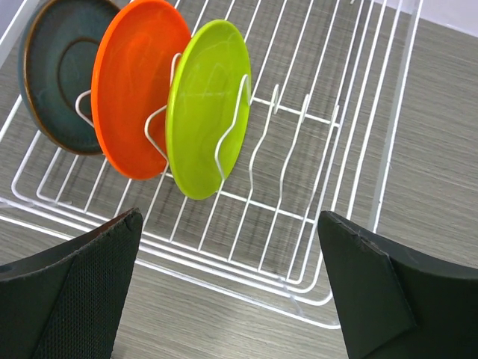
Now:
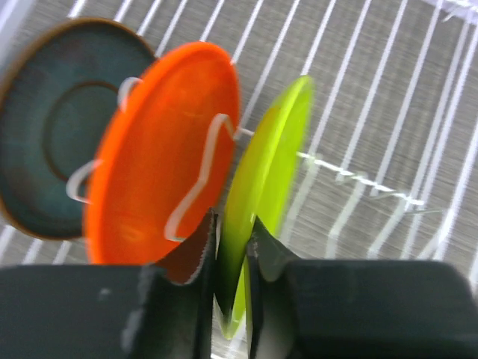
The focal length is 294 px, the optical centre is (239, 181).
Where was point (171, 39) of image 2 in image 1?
hidden
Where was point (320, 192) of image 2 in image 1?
[273, 128]
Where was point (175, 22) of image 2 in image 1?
hidden
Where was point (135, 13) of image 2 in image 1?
hidden
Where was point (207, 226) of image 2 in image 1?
on the gripper
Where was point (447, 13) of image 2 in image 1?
out of view
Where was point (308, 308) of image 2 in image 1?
on the gripper
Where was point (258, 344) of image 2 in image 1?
on the gripper
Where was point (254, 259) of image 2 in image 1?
on the gripper
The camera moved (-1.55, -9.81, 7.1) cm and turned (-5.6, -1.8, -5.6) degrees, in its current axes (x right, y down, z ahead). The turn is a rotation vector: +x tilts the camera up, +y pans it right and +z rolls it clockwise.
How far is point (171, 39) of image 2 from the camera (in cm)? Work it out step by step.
Match in image 1: hidden, so can't triangulate
Depth ≈ 26.6 cm
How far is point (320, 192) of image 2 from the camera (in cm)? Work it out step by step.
Match in image 1: (273, 128)
Lens distortion: small
Corrected for the turn = (273, 128) rotated by (5.6, 1.8, 5.6) degrees = (290, 102)
Shift in y = 102 - 192 = -90 px
Pixels from centre = 102 - 181 = -79 px
Depth = (focal length · move down - pixels from centre · move ahead) / shift = (294 · (-9.81) - (-79) · 7.1) / (-90) = (-2884.14 - (-560.9)) / (-90) = -2323.24 / (-90) = 25.8 cm
